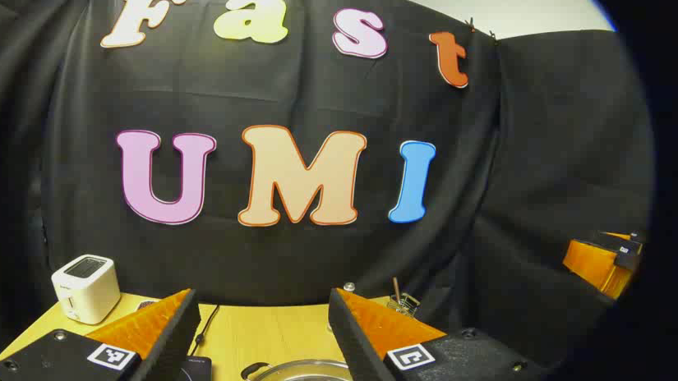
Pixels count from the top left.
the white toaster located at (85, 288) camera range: 0.345 m
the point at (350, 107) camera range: 0.714 m
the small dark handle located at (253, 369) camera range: 0.377 m
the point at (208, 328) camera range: 0.556 m
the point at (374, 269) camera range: 0.824 m
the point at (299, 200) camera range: 0.693 m
